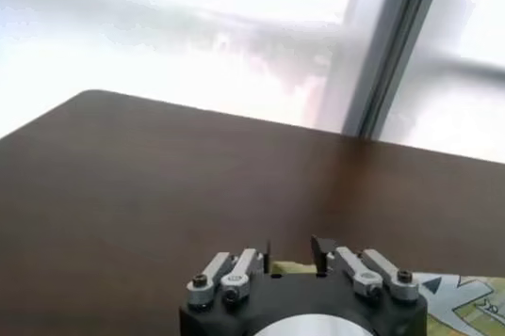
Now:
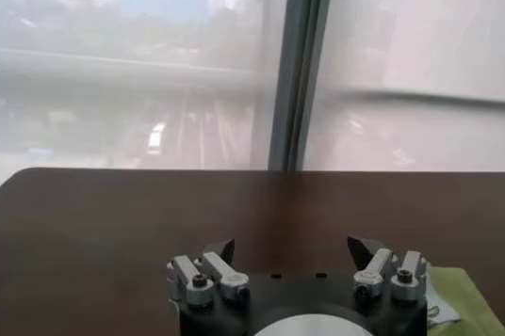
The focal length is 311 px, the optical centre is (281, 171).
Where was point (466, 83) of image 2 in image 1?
out of view
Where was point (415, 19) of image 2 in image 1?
out of view
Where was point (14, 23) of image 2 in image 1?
out of view
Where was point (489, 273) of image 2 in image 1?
out of view
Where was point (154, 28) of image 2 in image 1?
out of view
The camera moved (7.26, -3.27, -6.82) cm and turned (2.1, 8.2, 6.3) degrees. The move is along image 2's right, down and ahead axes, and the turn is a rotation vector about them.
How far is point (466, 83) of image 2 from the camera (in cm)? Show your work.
In image 1: out of view, so can't triangulate
Depth ≈ 82.9 cm
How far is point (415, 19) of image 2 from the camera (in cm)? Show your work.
In image 1: out of view, so can't triangulate
Depth ≈ 72.3 cm
